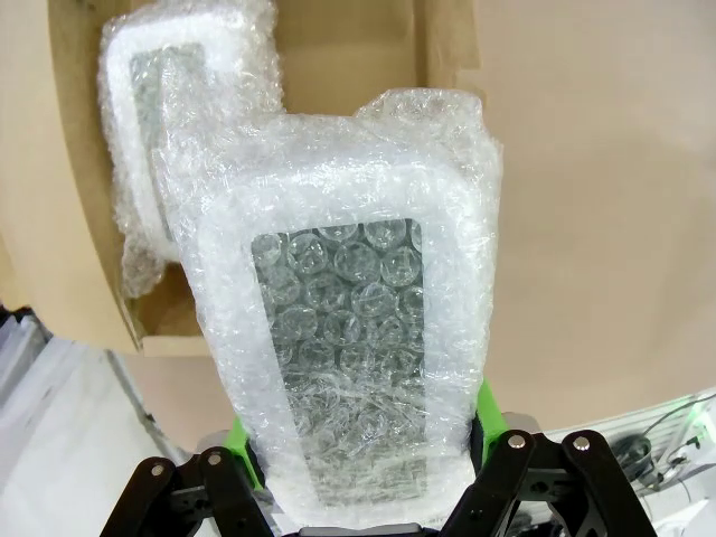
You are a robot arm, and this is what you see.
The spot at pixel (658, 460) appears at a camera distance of 72.8 centimetres.
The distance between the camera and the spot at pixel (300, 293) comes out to 9.3 centimetres.
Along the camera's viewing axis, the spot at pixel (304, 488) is 12.4 centimetres out.
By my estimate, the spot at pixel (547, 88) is 22.8 centimetres from the camera.
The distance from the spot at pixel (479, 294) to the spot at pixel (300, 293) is 4.3 centimetres.
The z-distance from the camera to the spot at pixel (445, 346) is 10.2 centimetres.
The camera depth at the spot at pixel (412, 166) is 8.3 centimetres.
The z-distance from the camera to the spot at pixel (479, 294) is 9.6 centimetres.
